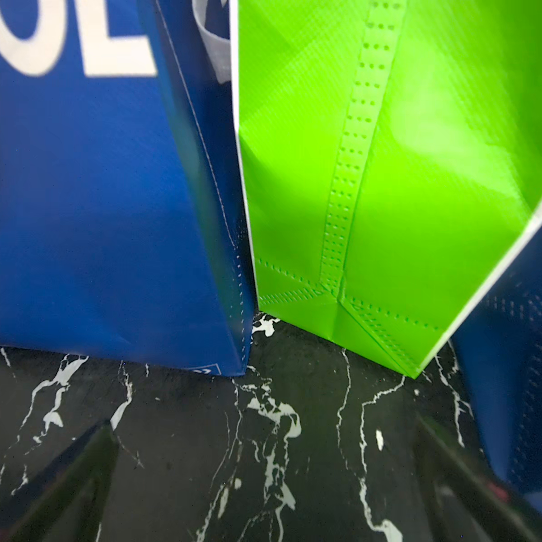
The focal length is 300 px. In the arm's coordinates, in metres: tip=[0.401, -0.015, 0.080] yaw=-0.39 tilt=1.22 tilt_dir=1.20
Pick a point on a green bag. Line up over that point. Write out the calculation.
Green bag: at (383, 163)
Where the gripper would land: (274, 480)
Offset right in the picture ≈ 0.038 m
Offset up in the picture ≈ 0.055 m
Picture right, in the arm's axes = (cos(yaw), sin(yaw)) = (cos(-0.39), sin(-0.39)) = (0.925, -0.380)
Picture up, in the arm's axes = (-sin(yaw), cos(yaw)) = (0.380, 0.925)
Move = offset right · picture right + offset up · picture up = 0.038 · (0.925, -0.380) + 0.055 · (0.380, 0.925) = (0.056, 0.036) m
New position = tip + move = (0.401, -0.015) + (0.056, 0.036) = (0.457, 0.021) m
Distance to move = √(0.056² + 0.036²) = 0.067 m
Already lined up (within 0.02 m)? 0.067 ≥ 0.02, so no
